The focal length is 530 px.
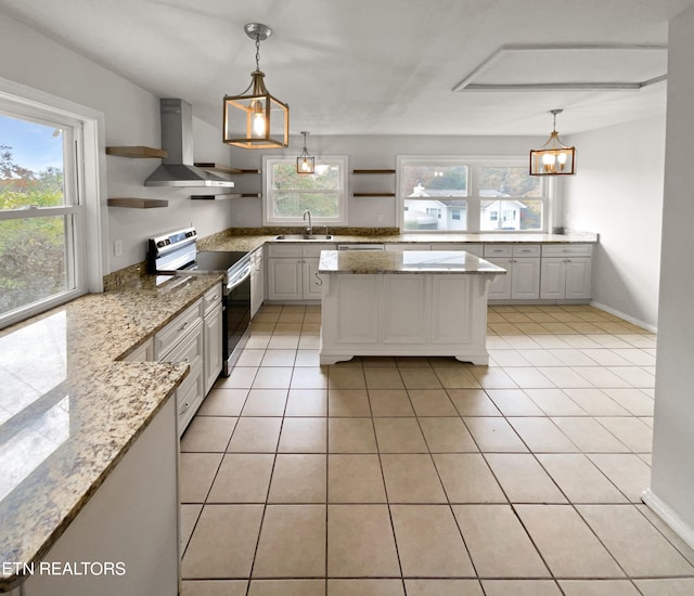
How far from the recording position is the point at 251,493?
97.6 inches

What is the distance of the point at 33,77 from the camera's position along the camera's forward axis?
99.7 inches

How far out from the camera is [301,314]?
625 centimetres

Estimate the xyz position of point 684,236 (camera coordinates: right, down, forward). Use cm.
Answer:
(138, -25, 219)

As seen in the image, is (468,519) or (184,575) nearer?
(184,575)

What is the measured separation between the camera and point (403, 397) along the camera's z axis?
371 centimetres

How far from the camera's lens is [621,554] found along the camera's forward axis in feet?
6.79

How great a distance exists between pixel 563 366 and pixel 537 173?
6.98 ft

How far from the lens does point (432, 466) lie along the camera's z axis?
9.00ft

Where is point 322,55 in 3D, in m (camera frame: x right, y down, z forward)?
(-0.14, -1.41, 3.11)

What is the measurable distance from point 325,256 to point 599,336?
2844 millimetres

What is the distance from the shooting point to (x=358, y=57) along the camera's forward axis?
10.3ft

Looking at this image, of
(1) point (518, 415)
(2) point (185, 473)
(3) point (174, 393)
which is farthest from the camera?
(1) point (518, 415)

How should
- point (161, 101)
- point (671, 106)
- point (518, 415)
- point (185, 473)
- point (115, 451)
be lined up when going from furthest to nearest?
point (161, 101) > point (518, 415) > point (185, 473) > point (671, 106) > point (115, 451)

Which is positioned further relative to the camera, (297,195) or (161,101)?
(297,195)

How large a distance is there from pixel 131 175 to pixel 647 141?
5007 millimetres

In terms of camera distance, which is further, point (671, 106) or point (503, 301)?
point (503, 301)

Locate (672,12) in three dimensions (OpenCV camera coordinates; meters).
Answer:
(1.43, -1.26, 2.35)

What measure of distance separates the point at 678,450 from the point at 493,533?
33.9 inches

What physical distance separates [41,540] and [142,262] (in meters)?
3.26

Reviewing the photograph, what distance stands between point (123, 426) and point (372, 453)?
1716mm

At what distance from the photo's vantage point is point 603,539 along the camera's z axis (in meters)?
2.16

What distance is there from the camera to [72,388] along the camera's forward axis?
1.69 metres
